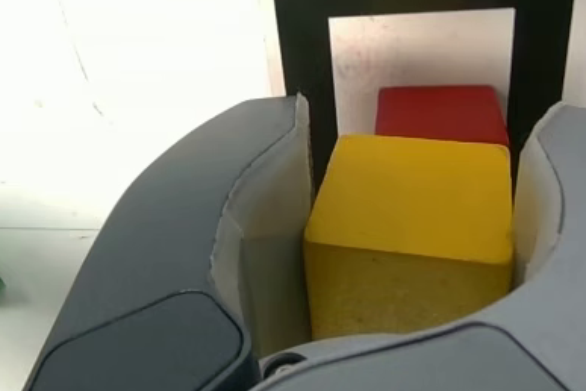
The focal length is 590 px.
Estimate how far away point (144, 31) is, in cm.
21.4
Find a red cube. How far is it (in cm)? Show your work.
Pixel: (414, 111)
Edge pixels: (379, 105), (501, 116)
Apparent span = sqrt((501 - 379)**2 + (116 - 105)**2) = 122 px
Real span ~ 4.0 cm
Distance = focal length * real span / apparent span = 590 * 4.0 / 122 = 19.3 cm
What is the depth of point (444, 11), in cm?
19.6
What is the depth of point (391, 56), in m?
0.207
